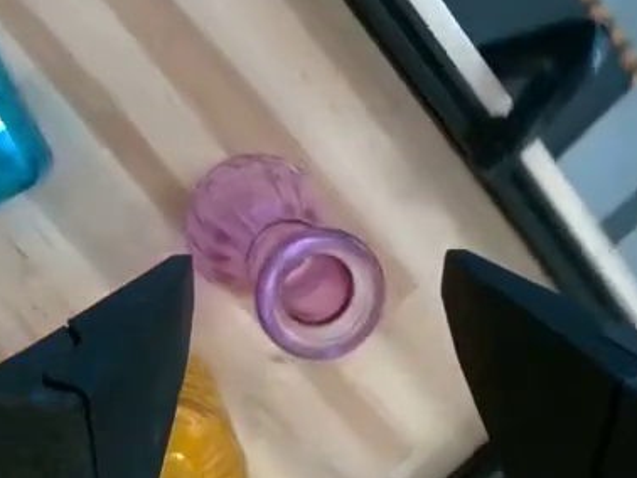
Along the approach vector, what's the offset from the TCP to the pink ribbed vase at (270,265)? Use a full sentence.
The pink ribbed vase at (270,265) lies ahead of the gripper tips, along the gripper axis, by 1.2 inches.
Should you shift left or right to be lined up with the pink ribbed vase at (270,265)? Use a full sentence.
To grasp the pink ribbed vase at (270,265), the jaws have to slide left.
